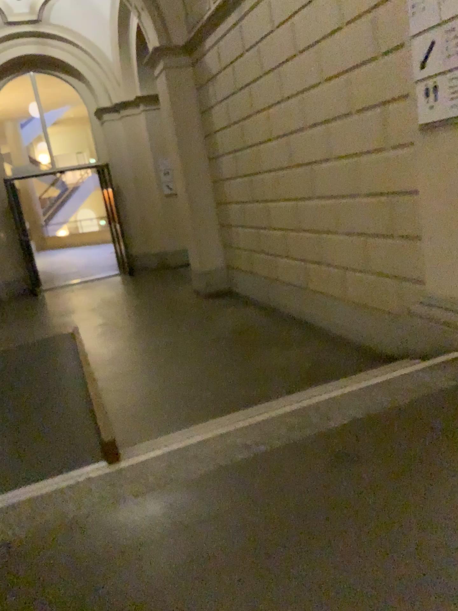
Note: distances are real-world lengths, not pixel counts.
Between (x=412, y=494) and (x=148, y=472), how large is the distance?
0.99 m

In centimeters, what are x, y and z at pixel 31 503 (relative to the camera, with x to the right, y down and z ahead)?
(-76, 79, 198)

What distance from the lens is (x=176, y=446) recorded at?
222cm

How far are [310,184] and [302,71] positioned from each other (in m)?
0.86

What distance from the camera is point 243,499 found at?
5.81 feet

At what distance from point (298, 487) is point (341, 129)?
8.82 ft

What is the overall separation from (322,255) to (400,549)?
3156 mm

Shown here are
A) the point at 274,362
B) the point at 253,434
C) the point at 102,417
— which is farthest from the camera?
the point at 274,362

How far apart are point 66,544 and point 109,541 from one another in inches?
6.0

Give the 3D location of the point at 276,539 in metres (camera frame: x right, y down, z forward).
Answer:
(0.15, 0.73, 1.55)

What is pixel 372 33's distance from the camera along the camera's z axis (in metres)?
3.10

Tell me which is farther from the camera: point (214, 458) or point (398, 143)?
point (398, 143)

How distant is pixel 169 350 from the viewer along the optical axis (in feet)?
15.6

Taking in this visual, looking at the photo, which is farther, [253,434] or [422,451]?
[253,434]

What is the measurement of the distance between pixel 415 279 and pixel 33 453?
2417mm

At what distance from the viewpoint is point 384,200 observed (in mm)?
3385

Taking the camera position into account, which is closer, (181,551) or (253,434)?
(181,551)

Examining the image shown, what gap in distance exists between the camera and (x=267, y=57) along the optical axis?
444cm

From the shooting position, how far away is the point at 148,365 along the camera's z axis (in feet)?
14.7

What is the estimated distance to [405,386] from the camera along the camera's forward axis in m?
2.40

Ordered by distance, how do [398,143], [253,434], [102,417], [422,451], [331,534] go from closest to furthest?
[331,534] < [422,451] < [253,434] < [102,417] < [398,143]

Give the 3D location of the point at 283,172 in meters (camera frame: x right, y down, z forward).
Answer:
(0.51, -1.15, 4.66)

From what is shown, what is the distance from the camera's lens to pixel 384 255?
353cm
